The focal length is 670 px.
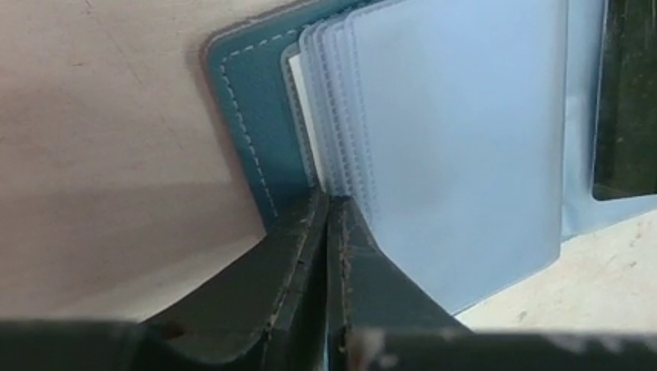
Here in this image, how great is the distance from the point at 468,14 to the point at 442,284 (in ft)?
0.24

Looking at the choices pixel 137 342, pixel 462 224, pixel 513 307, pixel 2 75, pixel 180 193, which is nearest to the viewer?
pixel 137 342

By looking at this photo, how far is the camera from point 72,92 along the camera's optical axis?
119mm

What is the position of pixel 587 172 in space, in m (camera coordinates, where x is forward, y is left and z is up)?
(0.189, -0.075, 0.004)

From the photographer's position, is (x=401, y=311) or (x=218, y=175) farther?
(x=218, y=175)

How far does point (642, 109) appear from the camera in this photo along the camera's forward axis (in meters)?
0.17

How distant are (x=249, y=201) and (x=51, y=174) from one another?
4.2cm

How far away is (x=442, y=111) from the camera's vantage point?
0.489 ft

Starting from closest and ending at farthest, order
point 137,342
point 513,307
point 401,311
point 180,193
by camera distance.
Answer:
point 137,342, point 401,311, point 180,193, point 513,307

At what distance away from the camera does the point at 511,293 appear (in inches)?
8.41

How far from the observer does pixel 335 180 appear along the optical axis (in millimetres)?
147

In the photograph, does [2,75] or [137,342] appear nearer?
[137,342]

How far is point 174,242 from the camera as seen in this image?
145 millimetres

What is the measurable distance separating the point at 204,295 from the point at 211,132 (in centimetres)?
5.3

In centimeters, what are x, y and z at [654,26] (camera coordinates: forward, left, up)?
(16.1, -8.2, 4.0)

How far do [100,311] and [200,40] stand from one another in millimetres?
63

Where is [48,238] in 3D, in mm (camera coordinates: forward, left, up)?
(131, 54, -10)

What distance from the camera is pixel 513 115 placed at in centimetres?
15.9

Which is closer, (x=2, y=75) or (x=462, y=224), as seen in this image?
(x=2, y=75)

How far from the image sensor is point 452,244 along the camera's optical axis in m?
0.17

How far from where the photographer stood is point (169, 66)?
12.4 centimetres

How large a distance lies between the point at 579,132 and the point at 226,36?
105 mm
